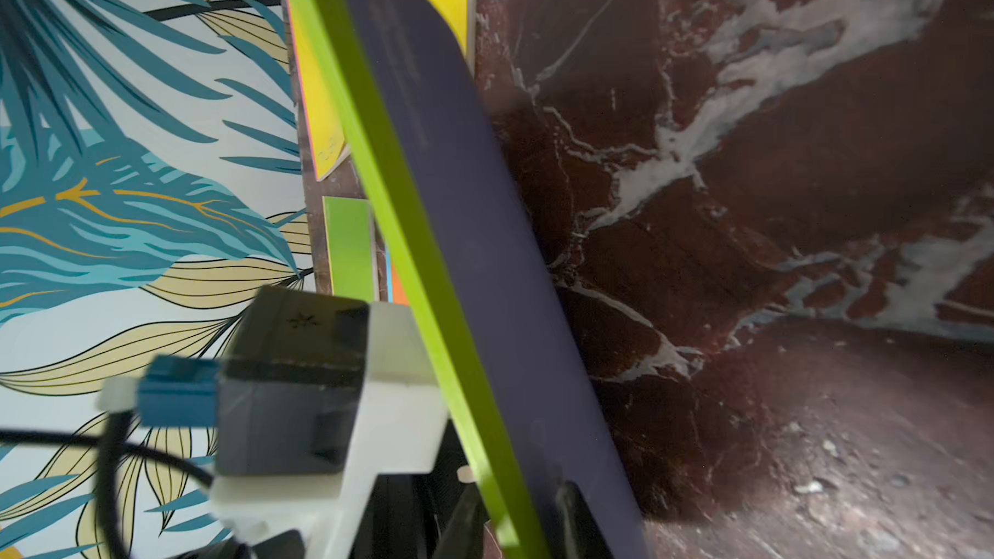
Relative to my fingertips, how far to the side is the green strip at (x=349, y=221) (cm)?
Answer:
That's 18.5 cm left.
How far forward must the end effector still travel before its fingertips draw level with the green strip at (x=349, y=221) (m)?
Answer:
Approx. 0.322 m.
